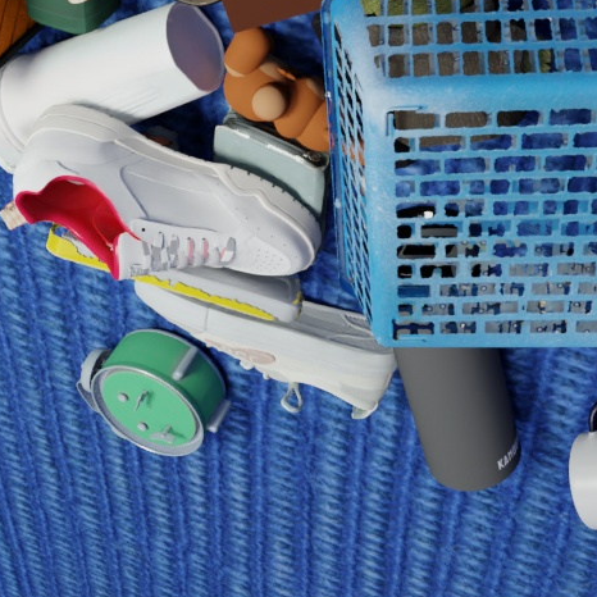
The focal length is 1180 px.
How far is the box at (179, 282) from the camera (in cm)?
96.3
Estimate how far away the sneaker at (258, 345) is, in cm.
102.5
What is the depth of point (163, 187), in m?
0.835
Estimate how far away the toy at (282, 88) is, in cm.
85.3
